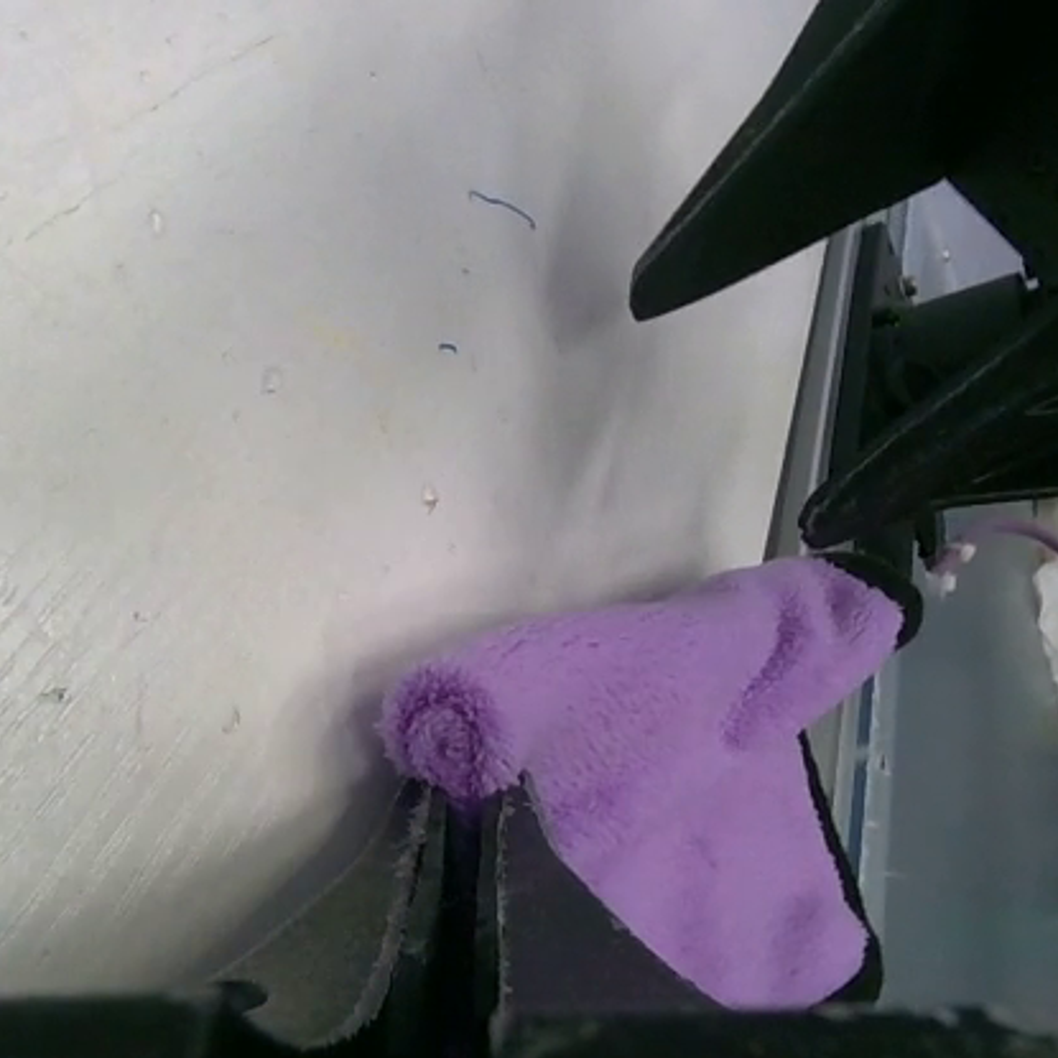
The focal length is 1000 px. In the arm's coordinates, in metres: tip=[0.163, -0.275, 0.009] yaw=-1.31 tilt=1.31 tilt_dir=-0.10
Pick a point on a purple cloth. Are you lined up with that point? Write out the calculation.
Purple cloth: pixel (651, 720)
Spot straight below the gripper: (431, 788)
Error right in the image ≈ 0.025 m
Error up in the image ≈ 0.011 m
Image right, in the arm's axes = (cos(yaw), sin(yaw)) = (cos(-1.31), sin(-1.31)) = (0.258, -0.966)
Image up, in the arm's axes = (-sin(yaw), cos(yaw)) = (0.966, 0.258)
Move = error right * image right + error up * image up = 0.025 * (0.258, -0.966) + 0.011 * (0.966, 0.258) = (0.017, -0.021) m
Target = tip + move = (0.163, -0.275) + (0.017, -0.021) = (0.180, -0.296) m
Distance to move = sqrt(0.017^2 + (-0.021)^2) = 0.027 m
Lined up (within 0.02 m)? 0.027 >= 0.02, so no
